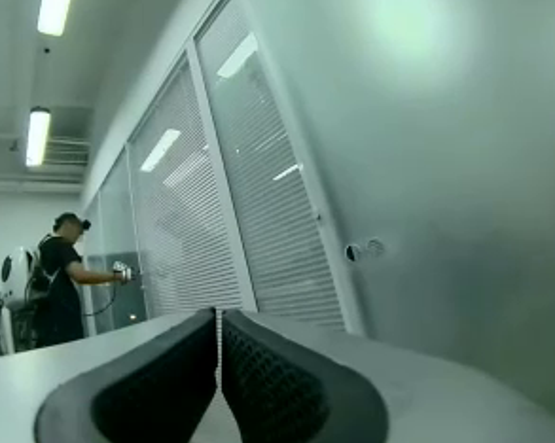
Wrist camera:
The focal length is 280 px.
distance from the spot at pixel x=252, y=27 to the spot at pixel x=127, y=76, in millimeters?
About 1701mm, straight-line.
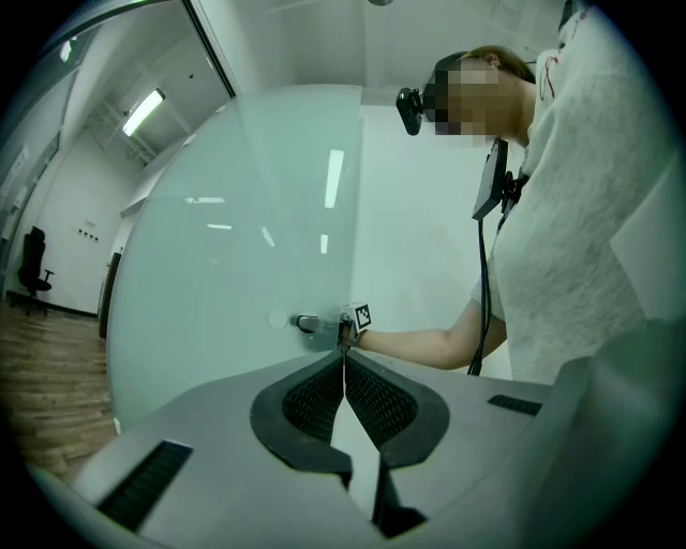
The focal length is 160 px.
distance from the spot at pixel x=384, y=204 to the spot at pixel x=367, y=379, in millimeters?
About 680mm, straight-line.
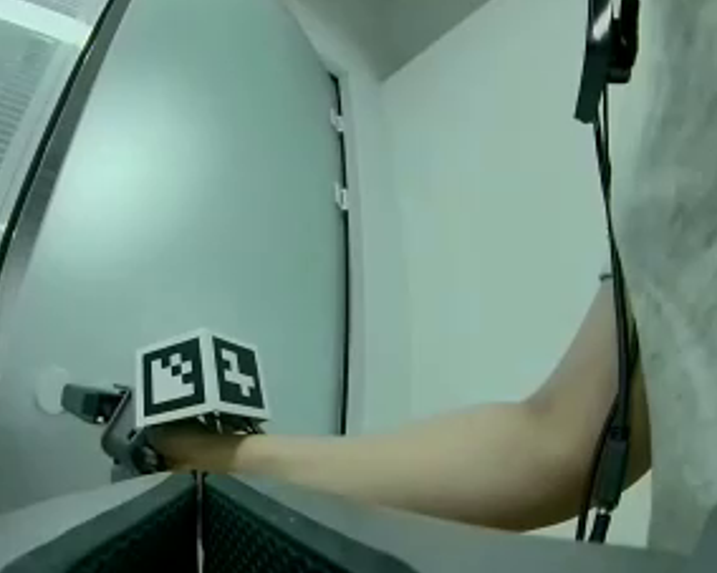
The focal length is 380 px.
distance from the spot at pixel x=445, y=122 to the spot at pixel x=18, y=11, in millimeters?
About 1332mm, straight-line.
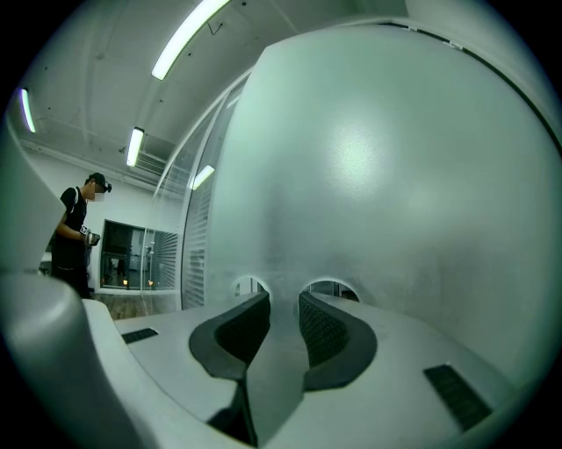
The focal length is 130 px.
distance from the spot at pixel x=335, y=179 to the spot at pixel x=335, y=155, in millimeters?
About 35mm, straight-line.
